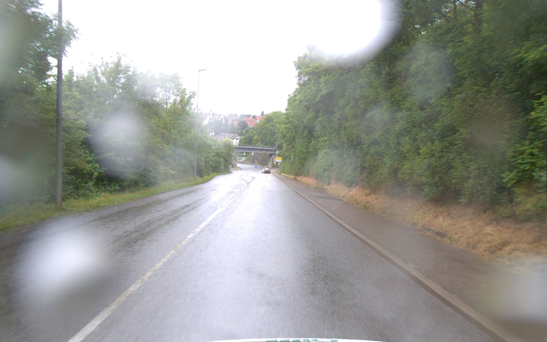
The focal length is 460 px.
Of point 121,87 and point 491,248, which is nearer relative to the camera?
point 491,248

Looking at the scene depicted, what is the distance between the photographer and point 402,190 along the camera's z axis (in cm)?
1806

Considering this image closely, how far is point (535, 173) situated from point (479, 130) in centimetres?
280

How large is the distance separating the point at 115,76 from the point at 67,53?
40.6ft

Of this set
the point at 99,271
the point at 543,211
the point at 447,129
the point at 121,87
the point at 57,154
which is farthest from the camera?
the point at 121,87

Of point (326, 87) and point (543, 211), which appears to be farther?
point (326, 87)

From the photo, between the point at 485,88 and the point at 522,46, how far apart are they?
2.24m

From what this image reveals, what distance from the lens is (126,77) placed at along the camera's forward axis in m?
23.9

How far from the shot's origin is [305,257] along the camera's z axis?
26.9 feet

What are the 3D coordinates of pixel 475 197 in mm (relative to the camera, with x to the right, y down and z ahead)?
(5525, 790, 12875)

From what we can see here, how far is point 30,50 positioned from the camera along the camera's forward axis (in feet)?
35.5

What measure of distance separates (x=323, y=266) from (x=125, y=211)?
32.3 ft

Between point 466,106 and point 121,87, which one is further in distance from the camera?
point 121,87

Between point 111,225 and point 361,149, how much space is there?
54.6ft

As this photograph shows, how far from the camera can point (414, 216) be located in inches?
561

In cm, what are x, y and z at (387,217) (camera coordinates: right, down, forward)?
(372, 160, 1569)

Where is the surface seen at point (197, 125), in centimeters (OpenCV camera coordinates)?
(-761, -384, 4352)

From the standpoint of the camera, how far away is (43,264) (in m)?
7.15

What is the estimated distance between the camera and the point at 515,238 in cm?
903

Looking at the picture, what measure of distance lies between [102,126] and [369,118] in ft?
42.7

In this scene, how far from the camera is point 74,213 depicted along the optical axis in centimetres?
1393

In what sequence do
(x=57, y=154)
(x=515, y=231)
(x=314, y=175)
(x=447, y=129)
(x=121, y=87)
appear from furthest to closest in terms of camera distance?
(x=314, y=175), (x=121, y=87), (x=57, y=154), (x=447, y=129), (x=515, y=231)

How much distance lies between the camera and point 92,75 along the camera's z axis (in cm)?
2447
